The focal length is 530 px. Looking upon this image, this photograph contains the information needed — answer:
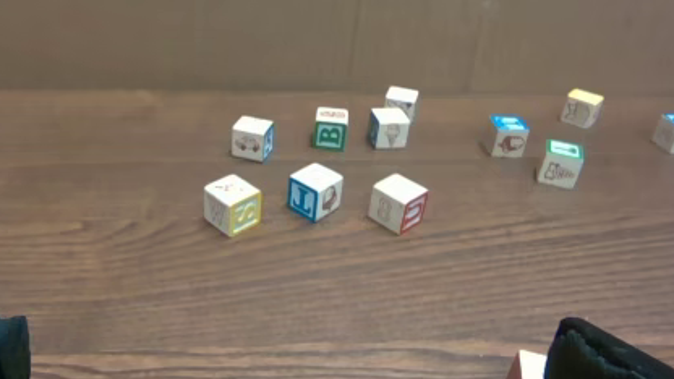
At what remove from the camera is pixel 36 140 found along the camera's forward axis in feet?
1.516

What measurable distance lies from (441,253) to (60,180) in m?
0.309

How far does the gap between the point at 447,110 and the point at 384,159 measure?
0.495 ft

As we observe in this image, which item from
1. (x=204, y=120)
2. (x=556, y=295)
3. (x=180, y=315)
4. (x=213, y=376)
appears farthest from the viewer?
(x=204, y=120)

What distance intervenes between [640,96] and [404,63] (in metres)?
0.316

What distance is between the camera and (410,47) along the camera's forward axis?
0.624m

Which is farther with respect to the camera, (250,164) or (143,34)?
(143,34)

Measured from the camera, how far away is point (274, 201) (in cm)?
42.5

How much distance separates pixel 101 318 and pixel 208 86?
14.53 inches

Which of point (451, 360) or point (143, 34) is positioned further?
point (143, 34)

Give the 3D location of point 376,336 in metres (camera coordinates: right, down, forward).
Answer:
(0.022, 0.086, 0.322)

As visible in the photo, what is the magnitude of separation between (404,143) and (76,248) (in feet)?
1.020

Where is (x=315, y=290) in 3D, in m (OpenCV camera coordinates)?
(-0.015, 0.065, 0.346)

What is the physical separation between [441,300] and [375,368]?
0.075 metres

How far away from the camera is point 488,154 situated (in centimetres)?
53.4

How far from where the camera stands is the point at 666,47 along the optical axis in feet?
2.242

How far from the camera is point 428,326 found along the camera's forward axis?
0.334 metres

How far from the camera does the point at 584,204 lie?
47.5 centimetres

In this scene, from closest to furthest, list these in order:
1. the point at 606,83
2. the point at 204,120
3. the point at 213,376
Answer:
1. the point at 213,376
2. the point at 204,120
3. the point at 606,83

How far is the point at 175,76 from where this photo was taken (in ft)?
1.966

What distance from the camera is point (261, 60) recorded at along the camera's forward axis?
0.604 metres

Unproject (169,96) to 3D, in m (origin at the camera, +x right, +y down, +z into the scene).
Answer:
(-0.192, -0.106, 0.577)
